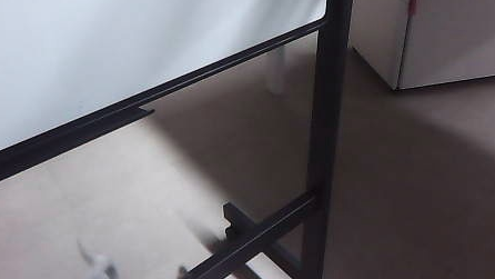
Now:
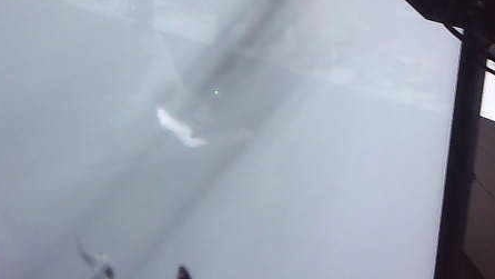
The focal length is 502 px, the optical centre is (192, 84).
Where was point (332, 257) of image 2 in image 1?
out of view
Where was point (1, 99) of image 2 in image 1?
out of view
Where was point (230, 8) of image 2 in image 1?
out of view
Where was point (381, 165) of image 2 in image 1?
out of view
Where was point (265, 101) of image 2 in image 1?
out of view
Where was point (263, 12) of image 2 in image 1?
out of view
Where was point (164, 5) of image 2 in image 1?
out of view
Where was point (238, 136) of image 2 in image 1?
out of view
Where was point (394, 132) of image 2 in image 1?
out of view
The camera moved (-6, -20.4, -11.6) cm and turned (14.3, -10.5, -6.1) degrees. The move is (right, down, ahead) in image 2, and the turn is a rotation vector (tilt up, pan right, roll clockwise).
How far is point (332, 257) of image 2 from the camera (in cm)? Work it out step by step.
In image 1: out of view, so can't triangulate
Depth by eye ≈ 66.5 cm
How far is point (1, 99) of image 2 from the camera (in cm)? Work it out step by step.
In image 1: out of view, so can't triangulate
Depth by eye ≈ 42.4 cm
